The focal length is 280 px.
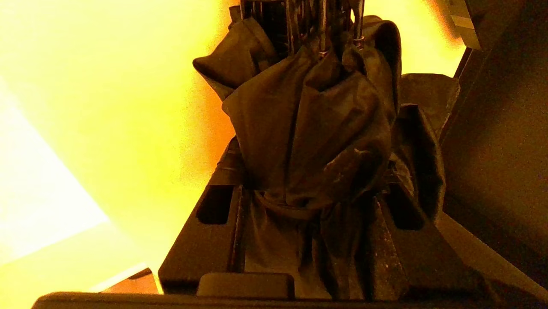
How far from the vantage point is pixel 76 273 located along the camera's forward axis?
0.274 meters

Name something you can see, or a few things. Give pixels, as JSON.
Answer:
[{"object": "black folded umbrella", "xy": [308, 120]}]
